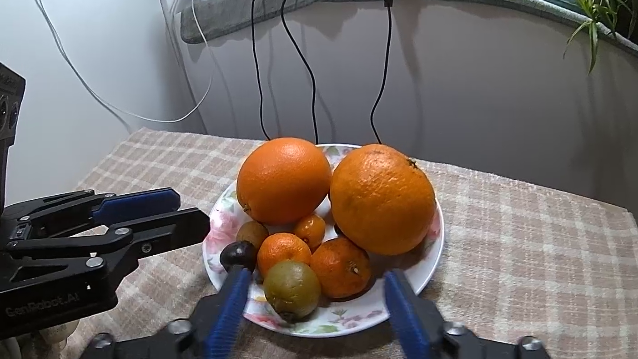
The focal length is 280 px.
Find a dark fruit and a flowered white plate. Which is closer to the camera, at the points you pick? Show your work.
Dark fruit: at (238, 254), depth ≈ 17.2 cm
Flowered white plate: at (334, 319), depth ≈ 15.1 cm
Depths: 15.1 < 17.2
Closer to the camera: flowered white plate
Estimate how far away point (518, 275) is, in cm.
17.3
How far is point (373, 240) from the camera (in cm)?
15.9
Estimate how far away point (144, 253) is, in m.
0.109
